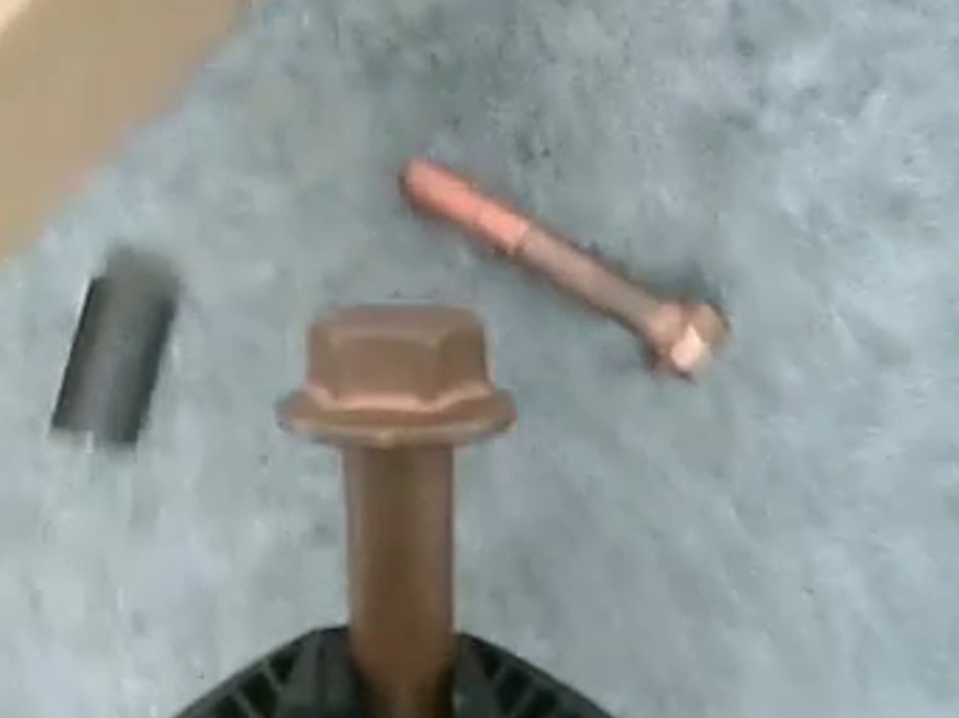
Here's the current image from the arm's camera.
Could you tell me whether the loose sleeve would fit into a gap 0.8 centimeters wide? (Y/N)
N
depth of the loose sleeve
~25.7 centimeters
The loose bolt at column 557, row 266 or the copper bolt at column 398, row 512: which one is farther away from the camera?
the loose bolt
